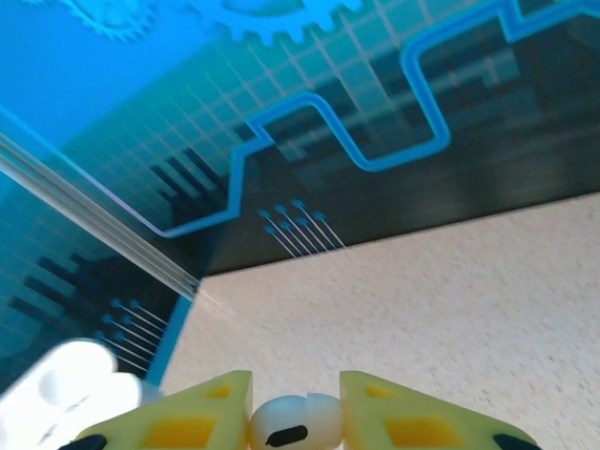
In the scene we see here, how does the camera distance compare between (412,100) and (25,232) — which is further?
(25,232)

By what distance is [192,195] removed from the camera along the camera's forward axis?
730 mm

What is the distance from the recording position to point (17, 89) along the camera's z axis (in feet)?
2.04

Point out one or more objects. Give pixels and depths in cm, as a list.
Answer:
- case [42, 403]: 14.5 cm
- white earbud [294, 434]: 8.0 cm

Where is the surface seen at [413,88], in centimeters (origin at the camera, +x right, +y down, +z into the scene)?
(13.1, -15.7, 48.3)

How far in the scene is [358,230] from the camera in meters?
0.70

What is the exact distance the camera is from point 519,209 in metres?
0.58

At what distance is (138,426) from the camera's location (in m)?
0.07

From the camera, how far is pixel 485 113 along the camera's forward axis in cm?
48.6

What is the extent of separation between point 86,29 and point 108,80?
2.81 inches

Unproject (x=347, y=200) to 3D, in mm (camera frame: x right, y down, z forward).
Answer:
(74, -38, 651)

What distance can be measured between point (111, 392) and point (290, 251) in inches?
25.41

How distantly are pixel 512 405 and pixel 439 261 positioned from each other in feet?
0.72

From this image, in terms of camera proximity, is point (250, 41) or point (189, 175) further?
point (189, 175)

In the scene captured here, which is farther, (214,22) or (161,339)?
(161,339)

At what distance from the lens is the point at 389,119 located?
1.711 ft

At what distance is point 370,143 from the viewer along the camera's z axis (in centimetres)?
55.7

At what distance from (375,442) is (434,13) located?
448 millimetres
